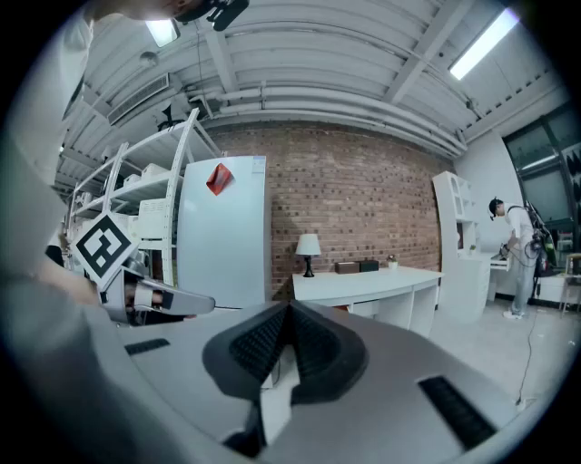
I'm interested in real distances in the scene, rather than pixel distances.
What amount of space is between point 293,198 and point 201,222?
0.88 meters

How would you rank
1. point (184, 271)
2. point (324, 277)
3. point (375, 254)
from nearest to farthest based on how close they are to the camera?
point (184, 271) → point (324, 277) → point (375, 254)

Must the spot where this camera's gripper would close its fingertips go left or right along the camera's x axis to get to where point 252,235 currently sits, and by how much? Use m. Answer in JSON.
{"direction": "left", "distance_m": 0.191}

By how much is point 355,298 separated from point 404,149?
7.222ft

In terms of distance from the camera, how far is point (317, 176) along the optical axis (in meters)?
1.36

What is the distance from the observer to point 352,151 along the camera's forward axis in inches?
55.91

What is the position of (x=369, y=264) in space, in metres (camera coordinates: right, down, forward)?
(0.734, 0.301, 1.176)

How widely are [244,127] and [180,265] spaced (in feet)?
5.46

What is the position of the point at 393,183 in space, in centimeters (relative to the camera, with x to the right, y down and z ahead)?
(124.9, -60.4, 141.3)

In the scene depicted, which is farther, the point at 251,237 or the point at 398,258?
the point at 398,258

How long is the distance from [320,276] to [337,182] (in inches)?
38.30

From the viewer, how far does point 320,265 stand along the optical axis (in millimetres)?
1286

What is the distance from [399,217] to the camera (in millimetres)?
1380

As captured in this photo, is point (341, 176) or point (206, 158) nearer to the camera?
point (206, 158)

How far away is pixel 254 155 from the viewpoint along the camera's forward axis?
135.6 cm

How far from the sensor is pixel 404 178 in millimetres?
1434

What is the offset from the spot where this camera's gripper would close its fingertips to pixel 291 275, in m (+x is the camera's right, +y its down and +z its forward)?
(0.004, 0.353, 1.158)

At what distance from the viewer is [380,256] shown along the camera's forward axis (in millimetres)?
1326

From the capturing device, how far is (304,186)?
53.02 inches

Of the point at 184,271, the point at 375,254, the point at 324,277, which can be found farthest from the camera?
the point at 375,254

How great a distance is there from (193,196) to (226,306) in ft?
2.09

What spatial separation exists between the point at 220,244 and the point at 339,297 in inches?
27.27

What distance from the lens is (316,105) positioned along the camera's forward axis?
119.2 centimetres

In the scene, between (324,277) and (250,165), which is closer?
(250,165)

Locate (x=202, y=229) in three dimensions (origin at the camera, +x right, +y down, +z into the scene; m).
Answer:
(-0.478, -0.014, 0.659)

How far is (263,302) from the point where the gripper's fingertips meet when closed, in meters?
0.64

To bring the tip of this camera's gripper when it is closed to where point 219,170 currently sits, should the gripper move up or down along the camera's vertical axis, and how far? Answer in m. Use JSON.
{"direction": "up", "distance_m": 0.399}
